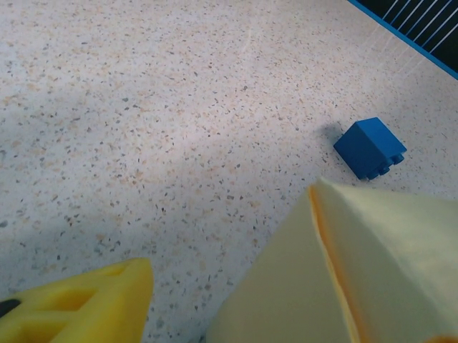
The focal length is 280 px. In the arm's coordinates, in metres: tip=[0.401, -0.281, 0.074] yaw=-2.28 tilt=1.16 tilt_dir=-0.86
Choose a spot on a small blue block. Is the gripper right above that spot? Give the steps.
Small blue block: at (368, 146)
Where the gripper would land: (194, 310)
Error right in the image ≈ 0.125 m
Error up in the image ≈ 0.123 m
Image right, in the arm's axes = (cos(yaw), sin(yaw)) = (cos(-2.28), sin(-2.28)) = (-0.651, -0.759)
Image up, in the arm's axes = (-sin(yaw), cos(yaw)) = (0.759, -0.651)
Move = error right × image right + error up × image up = 0.125 × (-0.651, -0.759) + 0.123 × (0.759, -0.651) = (0.012, -0.175) m
Goal = tip + move = (0.401, -0.281) + (0.012, -0.175) = (0.413, -0.456) m
Distance to move = √(0.012² + (-0.175)²) = 0.175 m
Lined up (within 0.02 m)? 0.175 ≥ 0.02, so no
